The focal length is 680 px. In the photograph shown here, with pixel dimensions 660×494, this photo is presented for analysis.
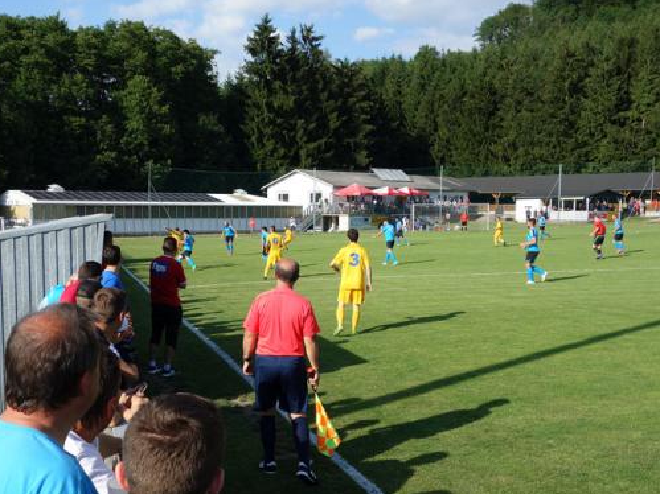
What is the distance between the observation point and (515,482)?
5567 millimetres

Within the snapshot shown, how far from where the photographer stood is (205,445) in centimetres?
193

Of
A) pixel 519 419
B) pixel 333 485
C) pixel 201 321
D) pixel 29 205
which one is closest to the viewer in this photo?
pixel 333 485

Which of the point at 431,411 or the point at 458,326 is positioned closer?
the point at 431,411

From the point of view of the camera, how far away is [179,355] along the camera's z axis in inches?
421

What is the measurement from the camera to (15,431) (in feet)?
7.21

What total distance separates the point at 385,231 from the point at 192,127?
51.6 m

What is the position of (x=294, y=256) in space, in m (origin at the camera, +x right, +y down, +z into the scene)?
(-1.56, 0.43, 29.79)

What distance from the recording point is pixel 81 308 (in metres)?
2.61

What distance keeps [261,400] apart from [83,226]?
303 inches

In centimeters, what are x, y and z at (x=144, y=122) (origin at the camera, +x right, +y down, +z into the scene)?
(-1718, -1160, 6361)

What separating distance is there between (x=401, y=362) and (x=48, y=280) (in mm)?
5008

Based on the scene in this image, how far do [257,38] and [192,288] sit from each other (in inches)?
2559

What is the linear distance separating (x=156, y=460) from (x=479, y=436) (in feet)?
17.5

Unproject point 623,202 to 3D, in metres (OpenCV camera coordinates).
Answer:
(31.20, -4.71, 72.13)

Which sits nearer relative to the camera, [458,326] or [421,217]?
[458,326]

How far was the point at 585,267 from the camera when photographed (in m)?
23.3

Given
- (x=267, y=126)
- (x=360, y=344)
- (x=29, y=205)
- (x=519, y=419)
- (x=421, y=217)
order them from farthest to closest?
(x=267, y=126) > (x=421, y=217) > (x=29, y=205) > (x=360, y=344) > (x=519, y=419)

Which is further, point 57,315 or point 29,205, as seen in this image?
point 29,205

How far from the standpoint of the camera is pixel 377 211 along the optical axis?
61.8 m

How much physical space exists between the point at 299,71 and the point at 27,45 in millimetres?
29274

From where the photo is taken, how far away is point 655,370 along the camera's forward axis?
9.17 m

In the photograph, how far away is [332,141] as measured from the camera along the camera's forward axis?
78488mm
